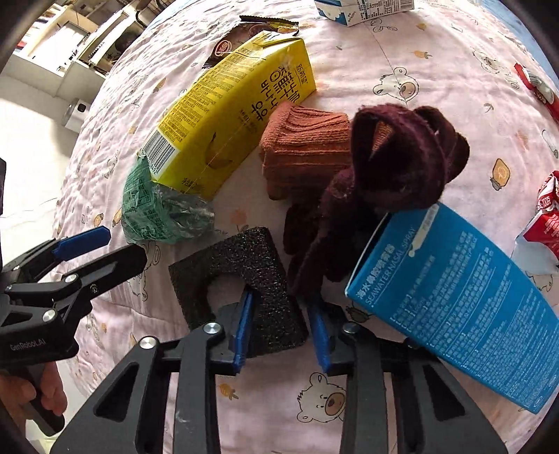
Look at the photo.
Estimate the distance from the camera to pixel (450, 248). I need it in centimetres. Return JSON.

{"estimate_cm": 5}

How far away does pixel (130, 265) sit from the point where this was shot (centimetres)? Return JSON.

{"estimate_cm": 10}

How far is pixel (120, 337) from where the picture was taken (centimetres)? Return JSON.

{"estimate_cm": 17}

What's the camera's distance to pixel (150, 183) (centimetres)? Return JSON.

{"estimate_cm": 8}

